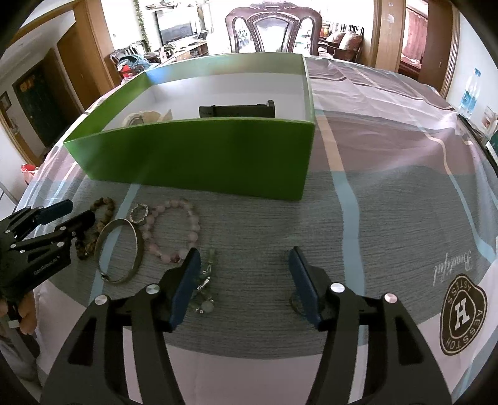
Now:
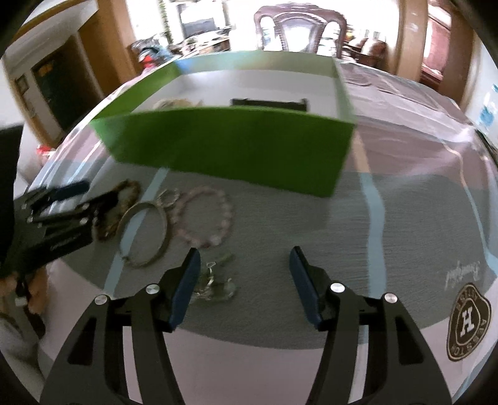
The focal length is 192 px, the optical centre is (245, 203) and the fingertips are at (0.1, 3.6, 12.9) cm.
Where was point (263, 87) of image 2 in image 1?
[233, 91]
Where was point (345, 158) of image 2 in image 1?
[310, 159]
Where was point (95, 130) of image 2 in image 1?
[70, 149]
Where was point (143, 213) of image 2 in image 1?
[118, 230]
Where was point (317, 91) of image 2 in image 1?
[286, 90]
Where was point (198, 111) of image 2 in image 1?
[166, 123]
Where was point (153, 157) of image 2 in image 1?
[126, 173]
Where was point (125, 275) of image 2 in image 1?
[106, 292]
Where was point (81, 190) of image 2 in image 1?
[65, 208]
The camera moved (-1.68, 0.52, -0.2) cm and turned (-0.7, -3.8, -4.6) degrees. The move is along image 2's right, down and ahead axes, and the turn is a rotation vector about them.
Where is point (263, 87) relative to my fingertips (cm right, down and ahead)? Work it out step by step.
Match in image 1: (233, 91)
Lens distortion: too large to triangulate
Estimated depth ≈ 27.1 cm
Right of the camera ≈ 2.9 cm
Down from the camera ≈ -18.9 cm
Offset = (right, down, depth) − fingertips = (2.9, -18.9, 27.1) − (0.1, 3.6, 12.9) = (2.8, -22.5, 14.2) cm
Between the fingers? no
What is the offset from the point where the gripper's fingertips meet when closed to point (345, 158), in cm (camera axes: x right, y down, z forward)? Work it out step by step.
Match in image 1: (310, 159)
Lens distortion: too large to triangulate
Estimated depth ≈ 11.3 cm
Right of the camera ≈ 6.6 cm
Down from the camera ≈ -3.0 cm
Offset = (right, down, depth) − fingertips = (6.6, -3.0, 11.3) − (0.1, 3.6, 12.9) = (6.5, -6.6, -1.6) cm
Between the fingers? no
